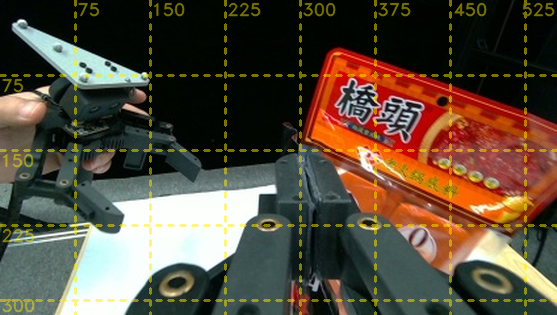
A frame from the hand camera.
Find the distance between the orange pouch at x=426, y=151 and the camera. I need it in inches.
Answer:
8.9
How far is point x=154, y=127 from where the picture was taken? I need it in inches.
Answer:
11.4
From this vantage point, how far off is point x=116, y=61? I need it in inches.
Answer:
38.5
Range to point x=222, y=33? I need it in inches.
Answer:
39.9
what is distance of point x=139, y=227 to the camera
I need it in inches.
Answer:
15.4
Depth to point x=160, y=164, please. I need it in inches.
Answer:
51.2
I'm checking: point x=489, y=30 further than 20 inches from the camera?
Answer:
Yes.
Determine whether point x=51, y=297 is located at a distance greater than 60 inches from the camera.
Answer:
No.
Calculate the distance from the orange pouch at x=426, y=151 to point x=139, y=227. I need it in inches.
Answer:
14.3
